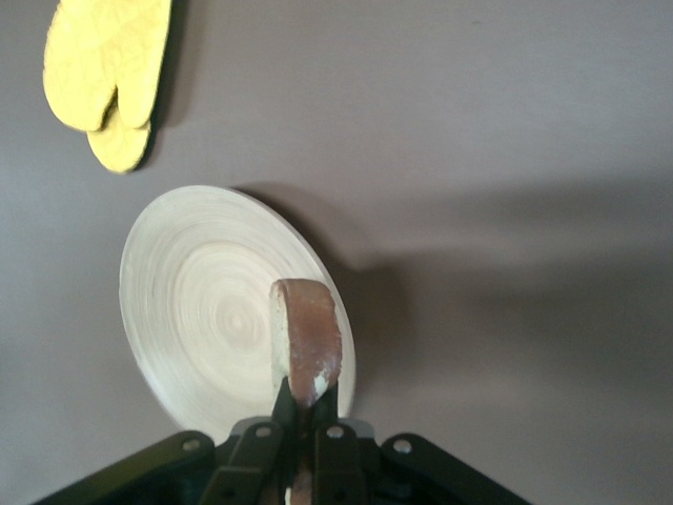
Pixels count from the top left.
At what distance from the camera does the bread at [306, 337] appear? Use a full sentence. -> From where the picture was taken, the bread at [306, 337] is about 149 mm away.
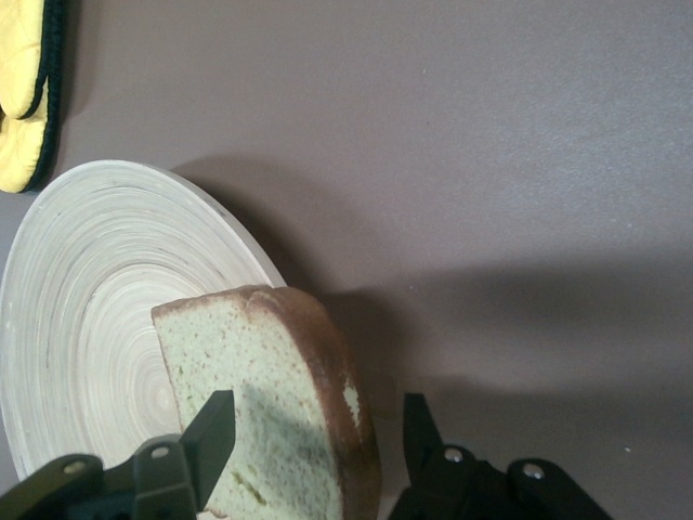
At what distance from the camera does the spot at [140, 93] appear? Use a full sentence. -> From where the picture was taken, the spot at [140, 93] is about 269 mm away.
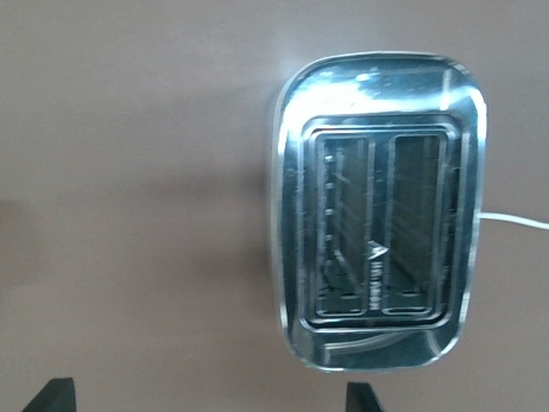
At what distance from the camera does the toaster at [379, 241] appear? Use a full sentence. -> From where the picture was taken, the toaster at [379, 241] is about 357 mm away.
